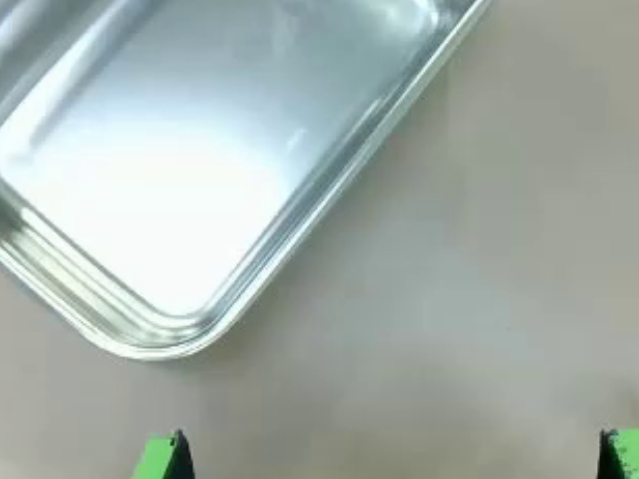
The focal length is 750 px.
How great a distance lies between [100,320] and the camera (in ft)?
0.811

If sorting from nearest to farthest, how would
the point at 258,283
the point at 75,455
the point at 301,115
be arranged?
the point at 258,283
the point at 75,455
the point at 301,115

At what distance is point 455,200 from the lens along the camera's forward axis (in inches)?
10.65

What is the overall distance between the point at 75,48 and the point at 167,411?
13.8 centimetres

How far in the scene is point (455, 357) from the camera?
0.262m

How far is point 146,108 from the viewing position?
0.872ft

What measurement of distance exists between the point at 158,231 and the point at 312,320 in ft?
0.203

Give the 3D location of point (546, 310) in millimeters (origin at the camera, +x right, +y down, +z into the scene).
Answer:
(83, 26, 267)

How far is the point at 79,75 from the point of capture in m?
0.267

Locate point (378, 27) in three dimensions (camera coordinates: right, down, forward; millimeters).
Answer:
(22, -80, 277)

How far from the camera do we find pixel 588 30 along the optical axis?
11.23 inches

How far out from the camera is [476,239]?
0.882 ft

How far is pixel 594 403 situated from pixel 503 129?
0.108 meters

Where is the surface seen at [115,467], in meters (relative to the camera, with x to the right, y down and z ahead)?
(-0.071, 0.080, 0.249)

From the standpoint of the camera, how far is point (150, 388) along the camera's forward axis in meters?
0.253

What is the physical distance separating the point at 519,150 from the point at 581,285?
0.056 meters

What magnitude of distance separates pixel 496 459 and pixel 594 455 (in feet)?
0.127

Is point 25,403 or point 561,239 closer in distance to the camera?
point 25,403

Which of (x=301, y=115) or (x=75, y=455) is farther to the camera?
(x=301, y=115)

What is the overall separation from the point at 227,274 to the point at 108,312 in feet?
0.143

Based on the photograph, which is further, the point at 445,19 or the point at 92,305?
the point at 445,19

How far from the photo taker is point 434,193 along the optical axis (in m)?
0.270

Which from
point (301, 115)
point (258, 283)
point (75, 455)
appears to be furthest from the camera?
point (301, 115)
